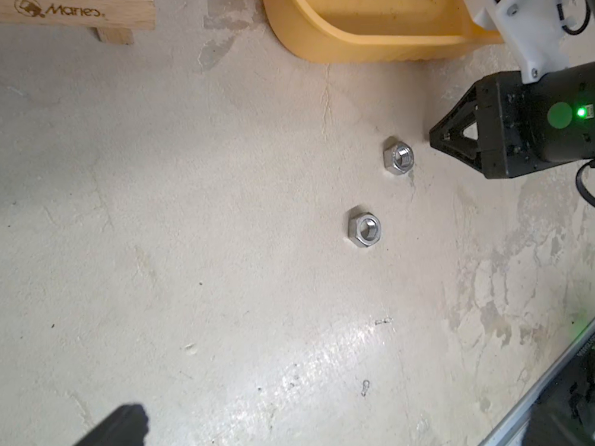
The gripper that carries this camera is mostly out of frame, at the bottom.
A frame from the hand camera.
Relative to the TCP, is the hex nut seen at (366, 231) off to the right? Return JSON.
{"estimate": true}
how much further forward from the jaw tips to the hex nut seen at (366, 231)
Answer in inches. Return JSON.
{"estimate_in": 8.5}
